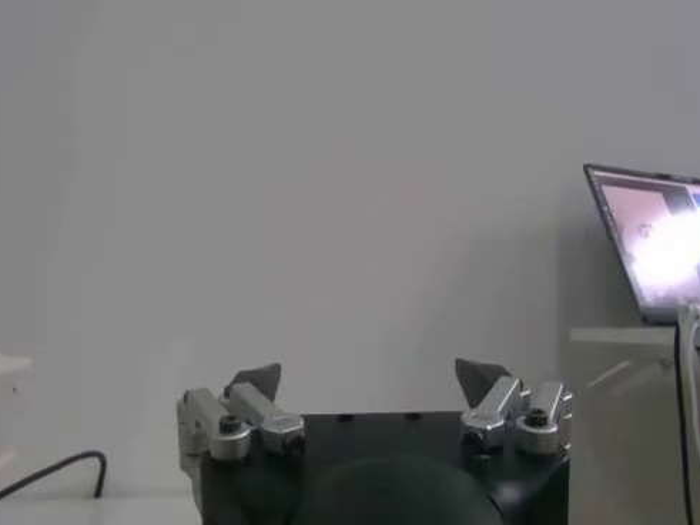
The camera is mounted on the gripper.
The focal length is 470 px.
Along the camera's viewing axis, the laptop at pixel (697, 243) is 65.4cm out.
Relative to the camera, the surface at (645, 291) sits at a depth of 57.9cm.
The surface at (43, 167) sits 60.4cm from the camera.
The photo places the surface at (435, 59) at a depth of 71.0cm.
